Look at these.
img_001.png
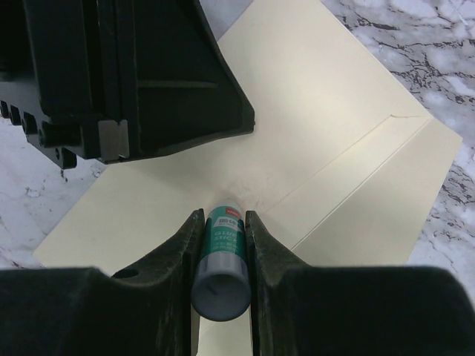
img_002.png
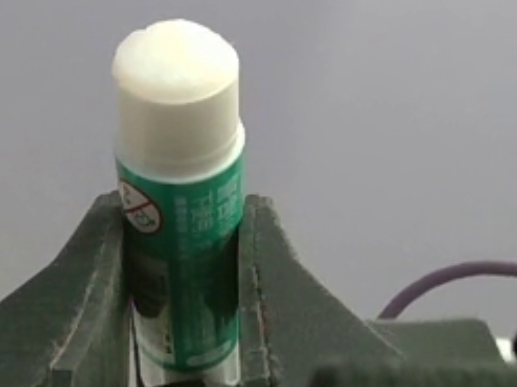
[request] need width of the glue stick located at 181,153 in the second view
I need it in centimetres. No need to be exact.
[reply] About 2 cm
